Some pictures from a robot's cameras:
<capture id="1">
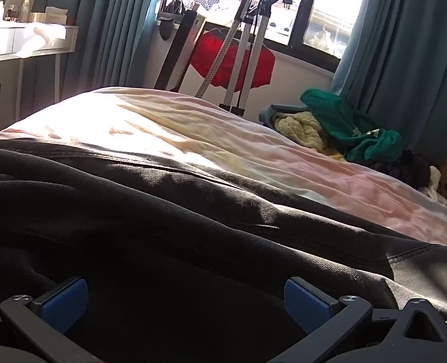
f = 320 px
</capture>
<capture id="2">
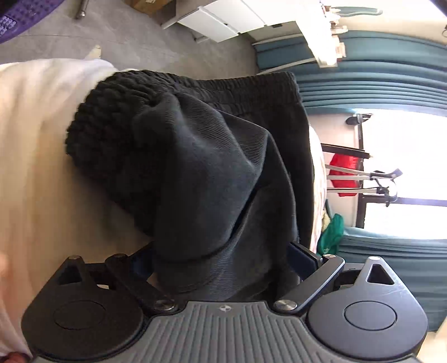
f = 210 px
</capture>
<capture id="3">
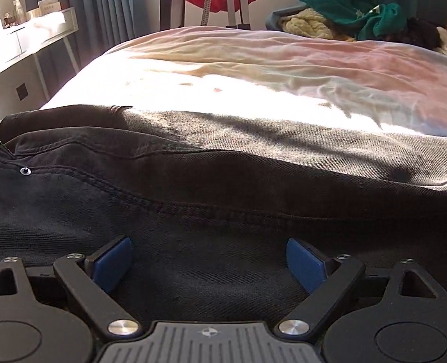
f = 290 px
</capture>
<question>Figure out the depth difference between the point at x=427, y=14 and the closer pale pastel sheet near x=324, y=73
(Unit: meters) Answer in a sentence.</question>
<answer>The point at x=427, y=14 is farther by 0.81 m.</answer>
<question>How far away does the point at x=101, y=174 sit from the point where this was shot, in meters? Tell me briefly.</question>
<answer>Estimated at 0.19 m.</answer>
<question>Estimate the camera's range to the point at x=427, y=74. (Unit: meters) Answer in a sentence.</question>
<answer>The point at x=427, y=74 sits about 0.46 m away.</answer>
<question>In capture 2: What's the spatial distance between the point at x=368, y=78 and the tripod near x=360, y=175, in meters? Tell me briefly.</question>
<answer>Somewhere around 0.94 m.</answer>
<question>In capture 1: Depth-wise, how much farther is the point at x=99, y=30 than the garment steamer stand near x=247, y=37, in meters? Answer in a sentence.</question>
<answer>The point at x=99, y=30 is farther by 0.39 m.</answer>
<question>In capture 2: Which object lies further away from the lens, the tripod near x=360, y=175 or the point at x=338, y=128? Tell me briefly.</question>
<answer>The point at x=338, y=128, by depth.</answer>
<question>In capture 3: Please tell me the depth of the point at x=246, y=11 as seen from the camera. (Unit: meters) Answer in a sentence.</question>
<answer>The point at x=246, y=11 sits about 1.00 m away.</answer>
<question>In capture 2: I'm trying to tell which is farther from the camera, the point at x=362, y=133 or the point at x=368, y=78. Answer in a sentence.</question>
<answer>The farther one is the point at x=362, y=133.</answer>
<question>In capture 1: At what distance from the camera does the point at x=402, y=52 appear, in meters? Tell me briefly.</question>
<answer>1.46 m.</answer>
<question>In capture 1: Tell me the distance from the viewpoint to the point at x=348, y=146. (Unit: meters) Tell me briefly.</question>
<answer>Roughly 1.43 m.</answer>
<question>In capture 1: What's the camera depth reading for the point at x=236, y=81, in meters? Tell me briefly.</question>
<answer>Roughly 1.33 m.</answer>
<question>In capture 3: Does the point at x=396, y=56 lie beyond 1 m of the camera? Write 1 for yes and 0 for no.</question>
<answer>0</answer>
